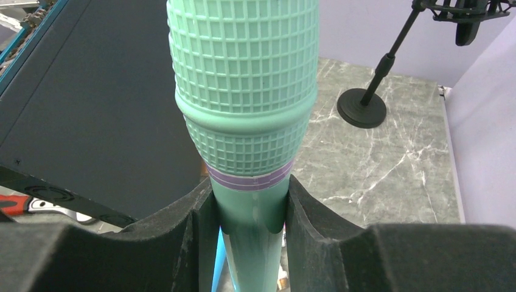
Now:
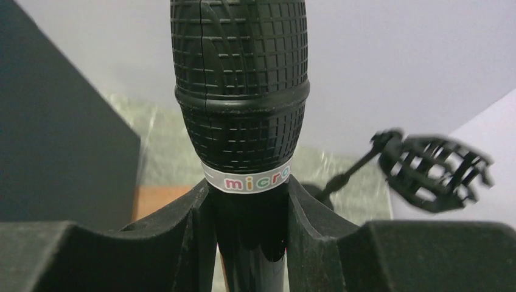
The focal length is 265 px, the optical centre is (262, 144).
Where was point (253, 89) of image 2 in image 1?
moved
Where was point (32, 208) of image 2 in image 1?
[151, 46]
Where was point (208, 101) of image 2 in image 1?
moved
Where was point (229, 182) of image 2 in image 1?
moved
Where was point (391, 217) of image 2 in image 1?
[444, 121]
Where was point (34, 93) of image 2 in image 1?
out of view
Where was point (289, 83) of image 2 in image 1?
moved
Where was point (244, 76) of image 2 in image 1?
moved
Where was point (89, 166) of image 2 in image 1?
hidden
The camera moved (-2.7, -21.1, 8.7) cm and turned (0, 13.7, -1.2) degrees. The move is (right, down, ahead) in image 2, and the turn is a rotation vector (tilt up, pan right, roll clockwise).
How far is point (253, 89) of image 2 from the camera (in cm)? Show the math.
In image 1: it moved, so can't triangulate
Depth ≈ 7.6 cm
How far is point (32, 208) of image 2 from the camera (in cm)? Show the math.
In image 1: (151, 46)
Lens distortion: small
Without the rotation = (151, 46) rotated by (0, -13.7, 1.2) degrees = (69, 28)
Shift in y = 28 − 208 = -180 px
Pixels from centre = 28 − 144 = -116 px
Depth = (focal length × move down − pixels from centre × move ahead) ÷ shift = (265 × (-21.1) − (-116) × 8.7) ÷ (-180) = (-5591.5 − (-1009.2)) ÷ (-180) = -4582.3 ÷ (-180) = 25.5 cm
